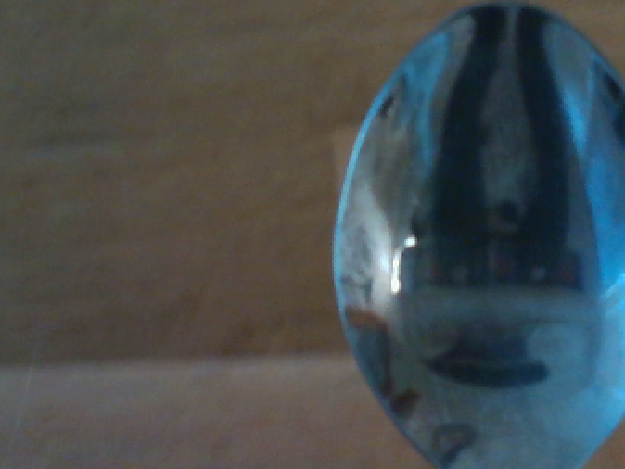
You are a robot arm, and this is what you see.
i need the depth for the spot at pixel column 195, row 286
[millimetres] 231
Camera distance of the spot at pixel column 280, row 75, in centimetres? 22.9
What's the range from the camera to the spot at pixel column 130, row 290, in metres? 0.232
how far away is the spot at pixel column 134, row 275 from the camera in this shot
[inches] 9.1
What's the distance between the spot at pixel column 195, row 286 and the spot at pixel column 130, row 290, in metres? 0.014
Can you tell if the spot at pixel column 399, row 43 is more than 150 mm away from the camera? yep
